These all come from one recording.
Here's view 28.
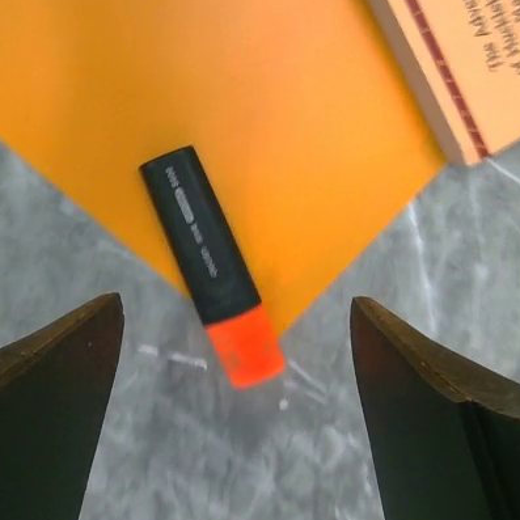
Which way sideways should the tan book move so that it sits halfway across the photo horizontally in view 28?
Left
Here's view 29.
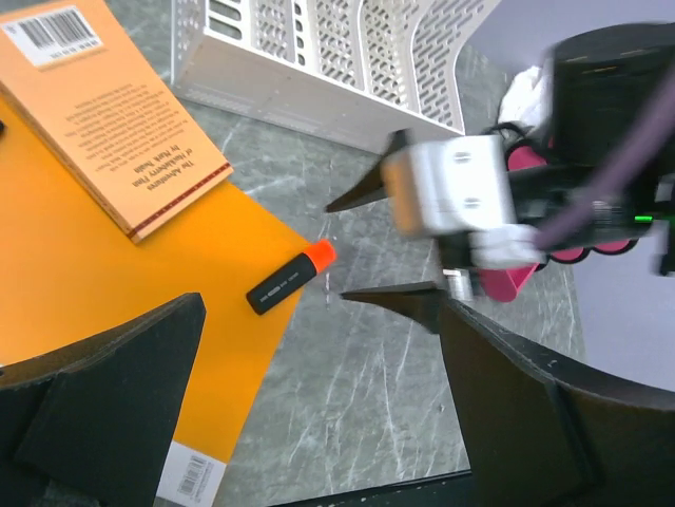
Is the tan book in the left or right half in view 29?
Left
